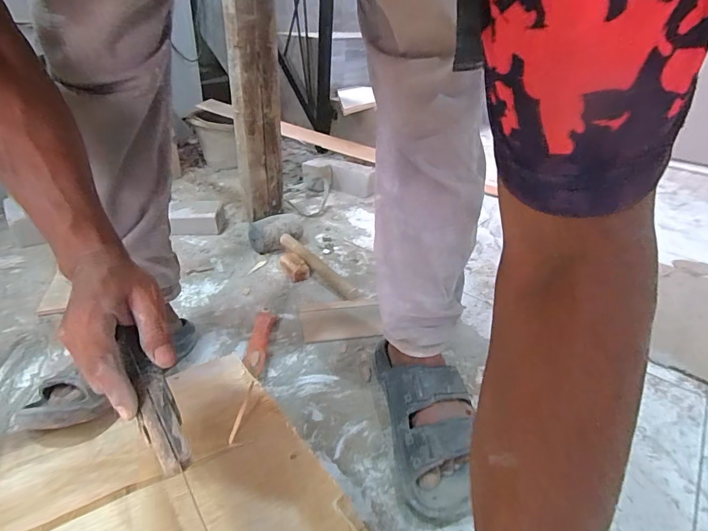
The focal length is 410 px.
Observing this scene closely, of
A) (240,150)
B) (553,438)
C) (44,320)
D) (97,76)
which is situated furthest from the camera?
(240,150)

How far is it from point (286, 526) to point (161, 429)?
0.500 feet

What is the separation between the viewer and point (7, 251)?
82.7 centimetres

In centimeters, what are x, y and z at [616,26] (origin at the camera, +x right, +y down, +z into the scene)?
(8.8, -8.0, 13.8)

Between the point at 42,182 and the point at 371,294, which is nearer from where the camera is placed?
the point at 42,182

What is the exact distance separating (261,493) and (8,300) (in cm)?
62.5

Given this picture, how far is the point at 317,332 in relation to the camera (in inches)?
26.86

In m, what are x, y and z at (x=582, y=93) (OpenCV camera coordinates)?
(0.082, -0.062, 0.149)

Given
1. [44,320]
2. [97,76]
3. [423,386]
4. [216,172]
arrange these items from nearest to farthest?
[97,76] → [423,386] → [44,320] → [216,172]

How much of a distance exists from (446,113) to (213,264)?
61.2cm

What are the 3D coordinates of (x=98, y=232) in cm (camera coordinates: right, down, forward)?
(-21.7, -2.8, 34.4)

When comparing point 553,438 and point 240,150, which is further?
point 240,150

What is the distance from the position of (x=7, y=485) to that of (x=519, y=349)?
48.6 centimetres

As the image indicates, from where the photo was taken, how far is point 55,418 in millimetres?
417

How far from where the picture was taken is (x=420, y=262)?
0.471 m

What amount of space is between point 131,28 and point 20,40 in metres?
0.090

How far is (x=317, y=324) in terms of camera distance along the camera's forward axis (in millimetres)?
691

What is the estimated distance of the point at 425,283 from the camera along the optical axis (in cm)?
48.4

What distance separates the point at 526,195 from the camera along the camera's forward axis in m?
0.181

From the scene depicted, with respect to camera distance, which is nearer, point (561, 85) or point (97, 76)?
point (561, 85)

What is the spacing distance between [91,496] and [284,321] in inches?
14.54

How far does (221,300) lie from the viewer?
74.1cm

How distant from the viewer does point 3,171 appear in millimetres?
325
